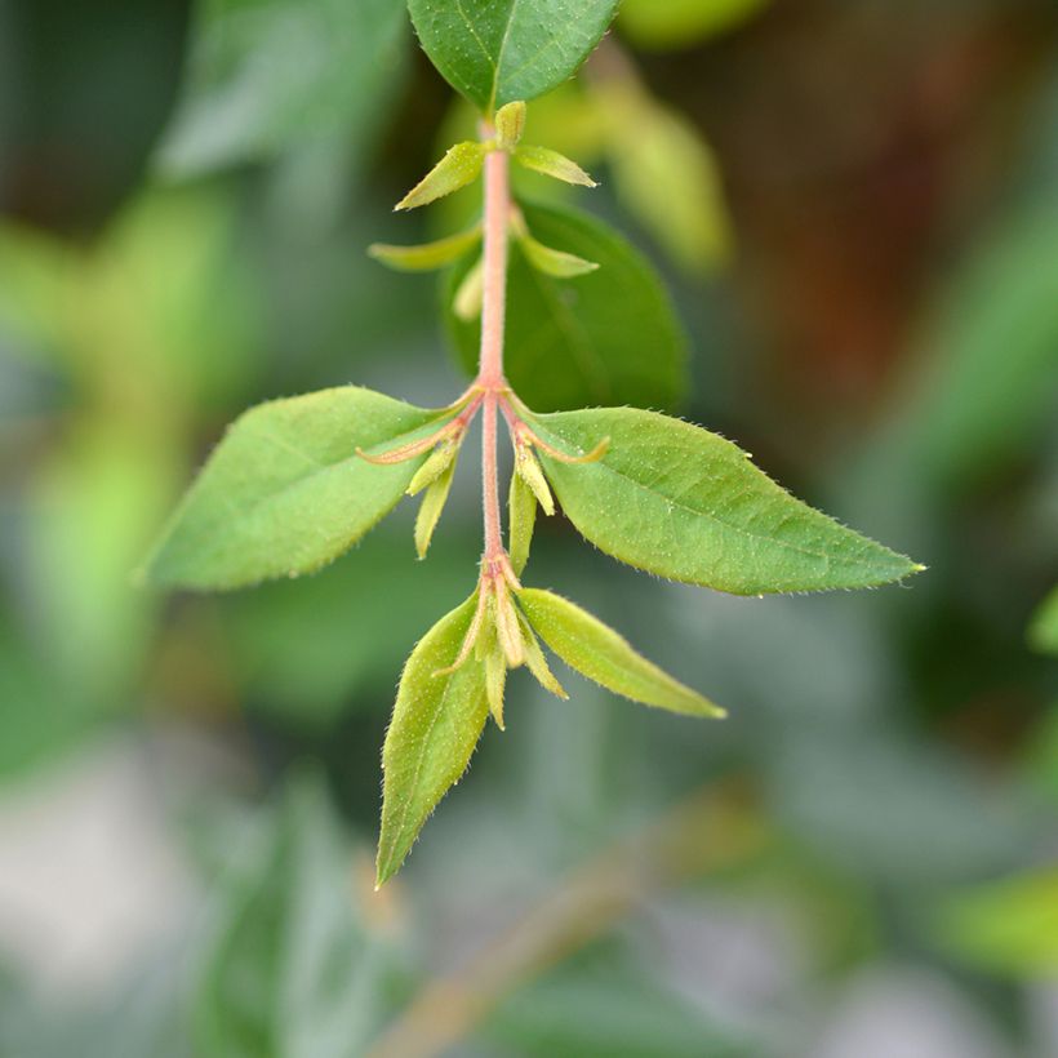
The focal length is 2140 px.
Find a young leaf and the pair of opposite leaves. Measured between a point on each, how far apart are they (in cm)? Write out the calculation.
Young leaf: at (702, 509), depth ≈ 14.6 cm
Pair of opposite leaves: at (607, 499), depth ≈ 14.9 cm
Gap in the image plane ≈ 0.6 cm
Depth gap = 14.9 − 14.6 = 0.3 cm
Total distance = √(gap in the image plane² + depth gap²) = √(0.6² + 0.3²) = 0.7 cm
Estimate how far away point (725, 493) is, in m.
0.15
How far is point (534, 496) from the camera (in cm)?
15.0
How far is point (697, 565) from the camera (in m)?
0.15
